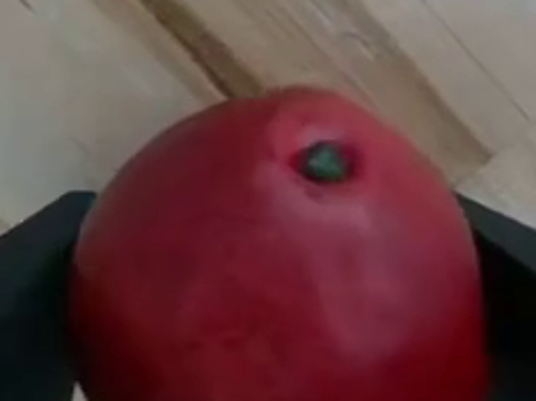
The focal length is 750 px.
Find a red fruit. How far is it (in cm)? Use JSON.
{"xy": [276, 289], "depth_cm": 7.1}
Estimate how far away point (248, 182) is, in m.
0.073
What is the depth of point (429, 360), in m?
0.072
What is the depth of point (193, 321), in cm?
7.2
